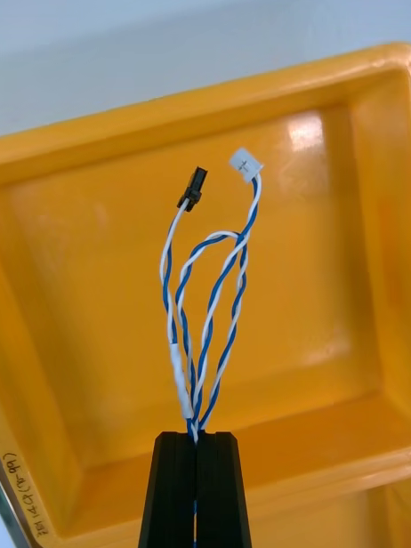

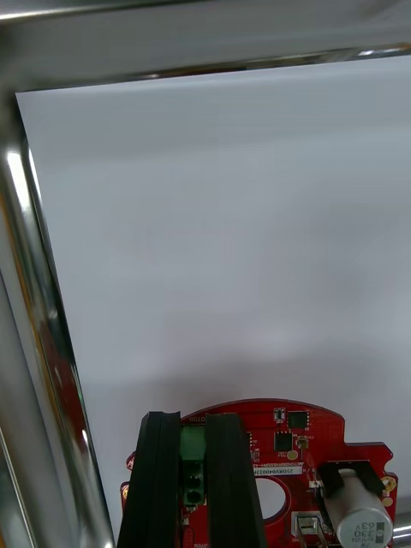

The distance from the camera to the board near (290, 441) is 0.120 metres.
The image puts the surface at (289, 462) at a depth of 0.120 metres.
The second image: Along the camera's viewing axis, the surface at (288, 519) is 0.120 metres out.
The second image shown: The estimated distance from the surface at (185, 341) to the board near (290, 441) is 0.054 metres.
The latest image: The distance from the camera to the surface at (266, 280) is 0.138 metres.
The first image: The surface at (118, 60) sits 0.257 metres from the camera.
